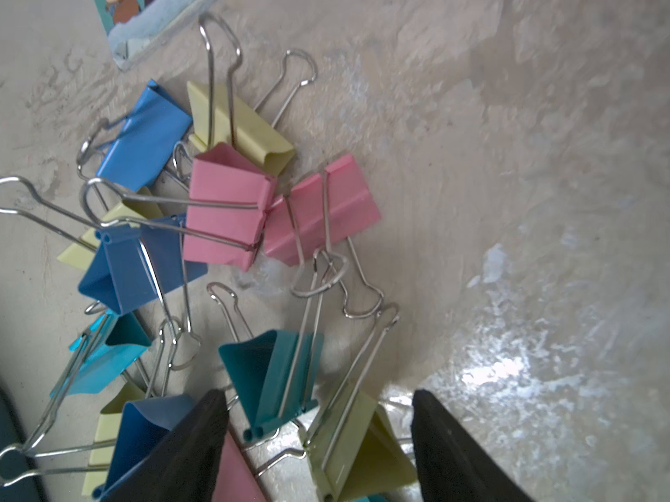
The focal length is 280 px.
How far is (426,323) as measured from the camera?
13.6 cm

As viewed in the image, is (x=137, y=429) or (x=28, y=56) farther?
(x=28, y=56)

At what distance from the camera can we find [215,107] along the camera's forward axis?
12.7cm

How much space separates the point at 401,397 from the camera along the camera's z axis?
139 millimetres

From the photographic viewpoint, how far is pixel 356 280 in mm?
142

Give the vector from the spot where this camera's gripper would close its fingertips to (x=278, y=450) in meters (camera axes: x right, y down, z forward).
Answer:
(-0.025, 0.050, 0.056)

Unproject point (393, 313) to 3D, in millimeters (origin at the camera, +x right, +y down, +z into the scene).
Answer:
(28, 28, 138)

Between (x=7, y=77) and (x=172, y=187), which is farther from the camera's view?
(x=7, y=77)

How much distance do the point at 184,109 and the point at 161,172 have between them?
0.121 feet

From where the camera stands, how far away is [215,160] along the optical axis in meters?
0.115

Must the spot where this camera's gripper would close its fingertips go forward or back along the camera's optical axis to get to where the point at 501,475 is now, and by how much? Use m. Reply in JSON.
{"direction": "back", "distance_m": 0.030}

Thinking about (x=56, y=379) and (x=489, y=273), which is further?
(x=56, y=379)

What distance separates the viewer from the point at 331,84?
0.461ft

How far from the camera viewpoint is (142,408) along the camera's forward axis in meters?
0.118

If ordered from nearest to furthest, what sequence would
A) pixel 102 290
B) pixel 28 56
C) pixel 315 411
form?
pixel 102 290 → pixel 315 411 → pixel 28 56

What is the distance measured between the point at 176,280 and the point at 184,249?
0.051ft

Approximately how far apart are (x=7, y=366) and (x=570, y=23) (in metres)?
0.372

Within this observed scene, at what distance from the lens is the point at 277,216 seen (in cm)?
13.3

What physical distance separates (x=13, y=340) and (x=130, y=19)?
215mm

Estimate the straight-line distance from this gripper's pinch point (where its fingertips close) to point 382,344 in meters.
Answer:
0.053

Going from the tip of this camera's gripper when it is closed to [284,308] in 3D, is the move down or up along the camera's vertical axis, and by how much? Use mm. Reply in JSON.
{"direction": "up", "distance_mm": 21}

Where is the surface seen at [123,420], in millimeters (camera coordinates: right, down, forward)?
(-90, 67, 115)

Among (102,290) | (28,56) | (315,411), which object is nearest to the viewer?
(102,290)

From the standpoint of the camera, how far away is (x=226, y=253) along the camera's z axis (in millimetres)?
140

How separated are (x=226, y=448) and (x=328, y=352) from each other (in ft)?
0.240

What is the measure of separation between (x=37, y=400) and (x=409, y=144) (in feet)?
0.923

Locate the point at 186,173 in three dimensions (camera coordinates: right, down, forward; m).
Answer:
(-0.086, -0.042, 0.158)
